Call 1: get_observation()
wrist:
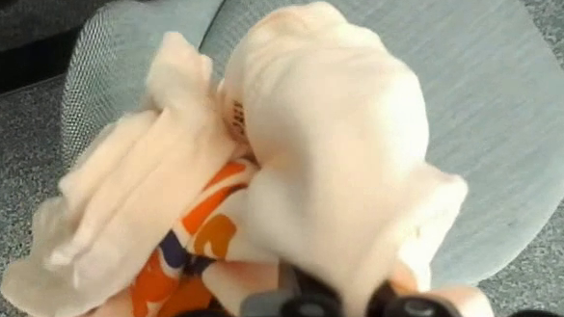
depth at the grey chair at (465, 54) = 84 centimeters
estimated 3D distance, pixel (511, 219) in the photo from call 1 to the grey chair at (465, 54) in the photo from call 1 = 20 centimeters
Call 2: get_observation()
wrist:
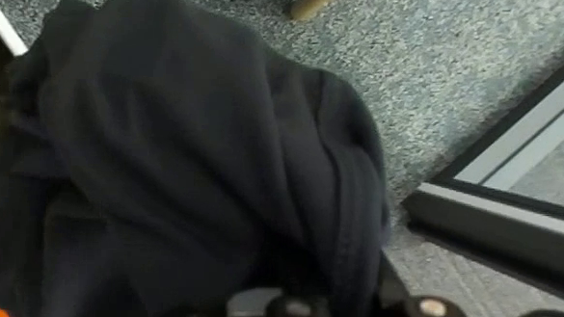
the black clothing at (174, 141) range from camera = 14 centimeters
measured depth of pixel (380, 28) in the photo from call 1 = 82 centimeters
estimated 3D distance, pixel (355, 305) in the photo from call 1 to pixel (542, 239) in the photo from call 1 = 132 centimeters
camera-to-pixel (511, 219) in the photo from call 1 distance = 85 centimeters
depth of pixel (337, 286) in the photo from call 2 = 13 centimeters
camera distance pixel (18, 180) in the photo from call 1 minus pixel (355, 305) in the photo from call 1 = 106 centimeters
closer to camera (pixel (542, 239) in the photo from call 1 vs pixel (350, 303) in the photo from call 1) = Pixel (350, 303) in the photo from call 1
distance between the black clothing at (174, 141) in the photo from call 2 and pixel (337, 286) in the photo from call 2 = 4 centimeters
